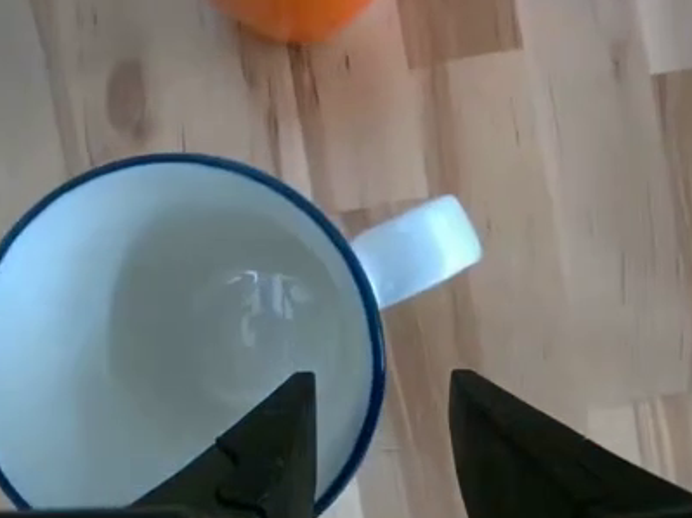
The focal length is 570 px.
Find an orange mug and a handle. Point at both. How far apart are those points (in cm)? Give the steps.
Orange mug: pixel (295, 12), depth ≈ 17.9 cm
Handle: pixel (422, 246), depth ≈ 11.8 cm
Offset across the image ≈ 8.6 cm
Depth offset = 17.9 - 11.8 = 6.1 cm
Distance = √(offset across the image² + depth offset²) = √(8.6² + 6.1²) = 10.5 cm
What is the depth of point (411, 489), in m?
0.212
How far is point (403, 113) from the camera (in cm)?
21.3
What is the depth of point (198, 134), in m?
0.218
